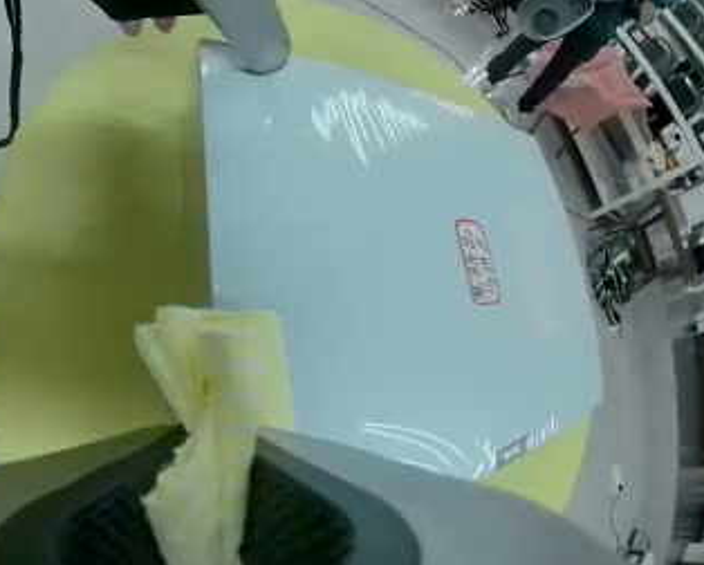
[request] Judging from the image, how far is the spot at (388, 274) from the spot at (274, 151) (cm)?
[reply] about 7.6 centimetres
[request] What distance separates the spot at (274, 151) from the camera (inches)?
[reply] about 5.8 inches
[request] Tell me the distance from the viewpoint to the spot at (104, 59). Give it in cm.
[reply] about 17.1 centimetres
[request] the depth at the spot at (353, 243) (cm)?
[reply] about 15.0 centimetres
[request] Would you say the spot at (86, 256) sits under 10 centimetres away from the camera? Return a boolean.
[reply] false
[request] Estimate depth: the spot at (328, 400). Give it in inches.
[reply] about 5.5 inches
